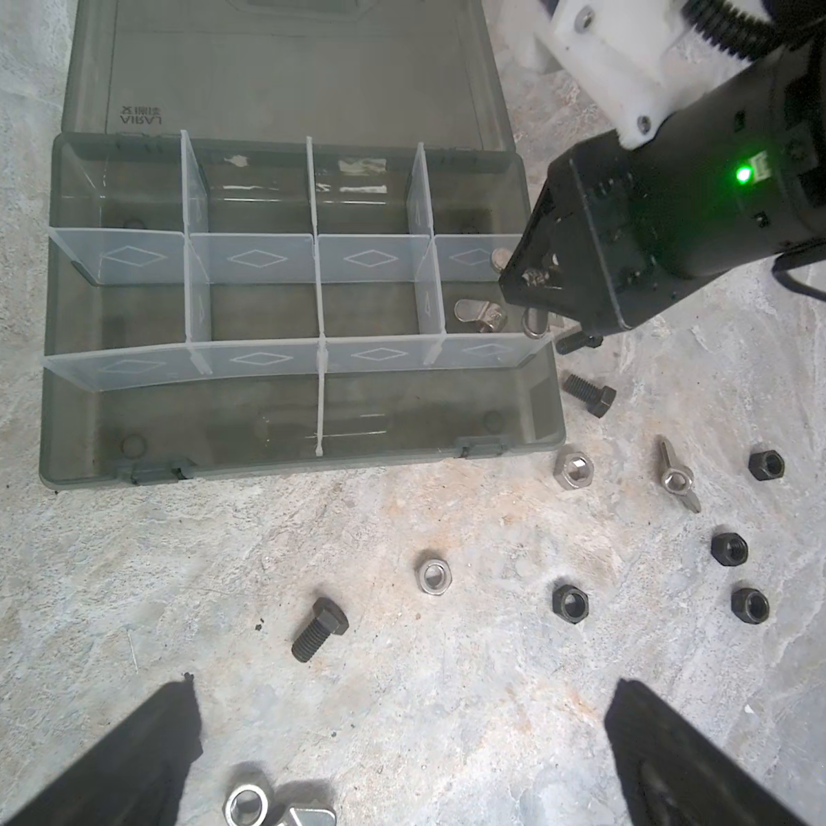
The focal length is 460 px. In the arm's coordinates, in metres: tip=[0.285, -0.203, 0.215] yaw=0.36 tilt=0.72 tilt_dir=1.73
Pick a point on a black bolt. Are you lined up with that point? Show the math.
Black bolt: at (327, 623)
Spot straight below the gripper: (342, 604)
Gap right in the image ≈ -0.010 m
Gap up in the image ≈ -0.008 m
Image right, in the arm's axes = (cos(yaw), sin(yaw)) = (cos(0.36), sin(0.36)) = (0.936, 0.352)
Image up, in the arm's axes = (-sin(yaw), cos(yaw)) = (-0.352, 0.936)
Move = gap right × image right + gap up × image up = -0.010 × (0.936, 0.352) + (-0.008) × (-0.352, 0.936) = (-0.007, -0.011) m
New position = tip + move = (0.285, -0.203) + (-0.007, -0.011) = (0.278, -0.214) m
Length of the move = √((-0.007)² + (-0.011)²) = 0.013 m
Lined up (within 0.02 m)? 0.013 < 0.02, so yes
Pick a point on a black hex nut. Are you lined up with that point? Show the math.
Black hex nut: at (763, 462)
Spot straight below the gripper: (342, 604)
Gap right in the image ≈ 0.317 m
Gap up in the image ≈ 0.093 m
Image right, in the arm's axes = (cos(yaw), sin(yaw)) = (cos(0.36), sin(0.36)) = (0.936, 0.352)
Image up, in the arm's axes = (-sin(yaw), cos(yaw)) = (-0.352, 0.936)
Move = gap right × image right + gap up × image up = 0.317 × (0.936, 0.352) + 0.093 × (-0.352, 0.936) = (0.264, 0.199) m
New position = tip + move = (0.285, -0.203) + (0.264, 0.199) = (0.549, -0.004) m
Length of the move = √(0.264² + 0.199²) = 0.331 m
Lined up (within 0.02 m)? 0.331 ≥ 0.02, so no
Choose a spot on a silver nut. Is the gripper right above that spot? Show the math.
Silver nut: at (575, 469)
Spot straight below the gripper: (342, 604)
Gap right in the image ≈ 0.165 m
Gap up in the image ≈ 0.085 m
Image right, in the arm's axes = (cos(yaw), sin(yaw)) = (cos(0.36), sin(0.36)) = (0.936, 0.352)
Image up, in the arm's axes = (-sin(yaw), cos(yaw)) = (-0.352, 0.936)
Move = gap right × image right + gap up × image up = 0.165 × (0.936, 0.352) + 0.085 × (-0.352, 0.936) = (0.125, 0.138) m
New position = tip + move = (0.285, -0.203) + (0.125, 0.138) = (0.410, -0.065) m
Length of the move = √(0.125² + 0.138²) = 0.186 m
Lined up (within 0.02 m)? 0.186 ≥ 0.02, so no
